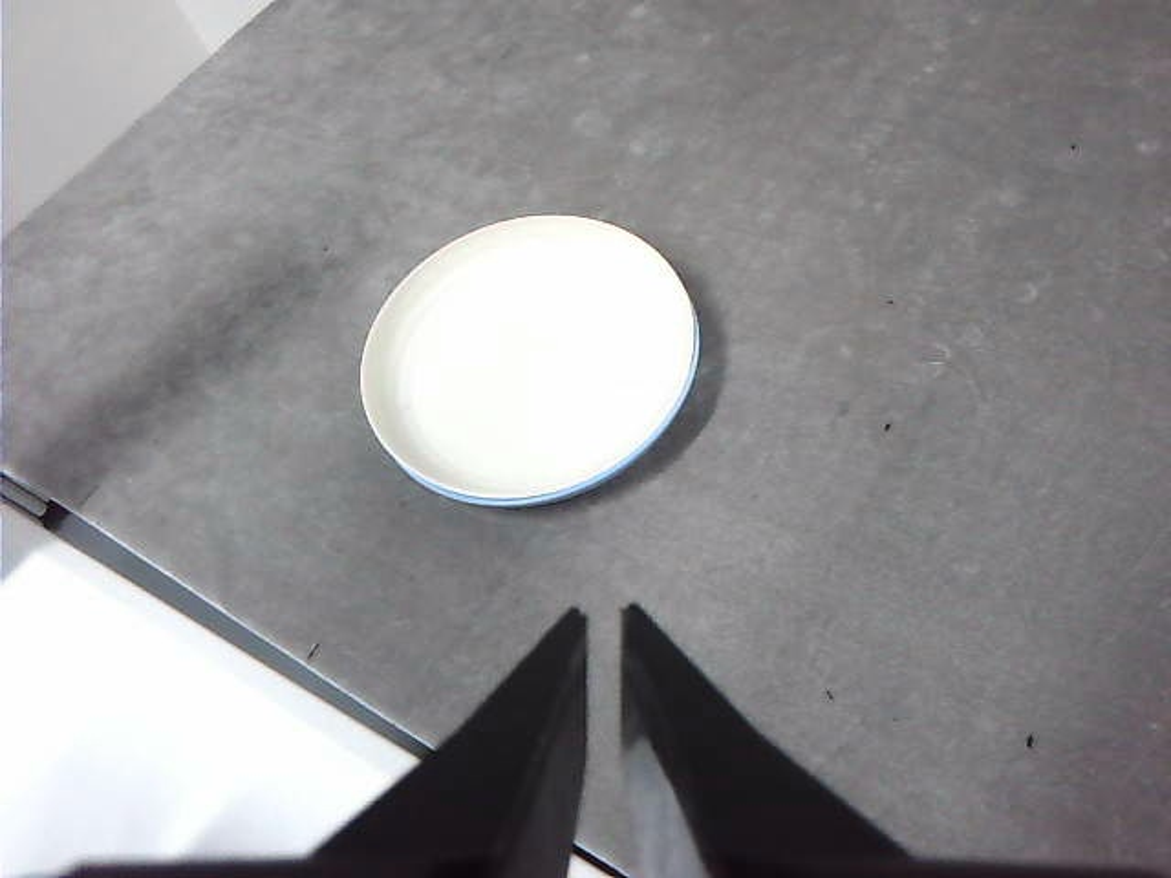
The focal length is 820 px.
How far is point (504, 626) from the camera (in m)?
0.429
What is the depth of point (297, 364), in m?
0.566
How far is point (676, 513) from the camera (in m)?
0.439
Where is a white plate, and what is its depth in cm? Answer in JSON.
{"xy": [531, 357], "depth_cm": 51.1}
